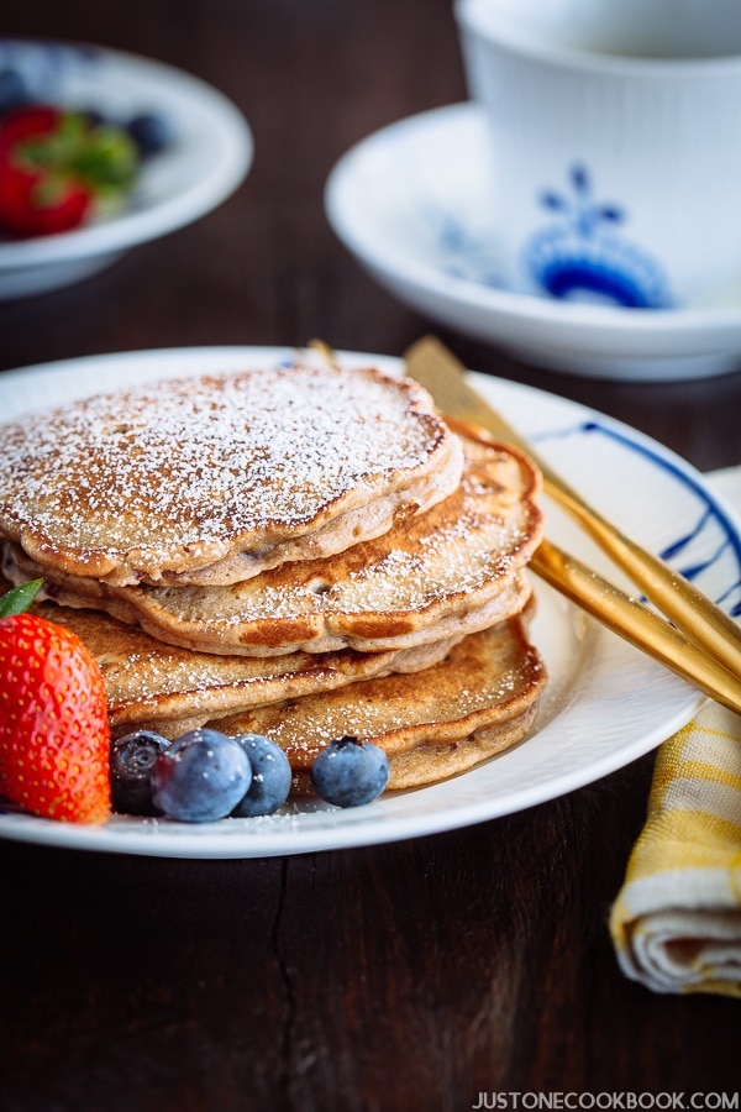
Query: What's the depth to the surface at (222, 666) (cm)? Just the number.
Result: 36.8
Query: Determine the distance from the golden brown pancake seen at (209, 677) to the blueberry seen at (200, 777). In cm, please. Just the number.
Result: 3.3
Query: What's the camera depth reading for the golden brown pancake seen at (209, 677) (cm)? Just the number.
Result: 36.5
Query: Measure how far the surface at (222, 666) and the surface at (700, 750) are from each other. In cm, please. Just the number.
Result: 9.4
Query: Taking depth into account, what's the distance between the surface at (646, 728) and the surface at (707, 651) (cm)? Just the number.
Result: 2.9
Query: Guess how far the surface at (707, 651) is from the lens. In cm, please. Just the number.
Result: 37.5
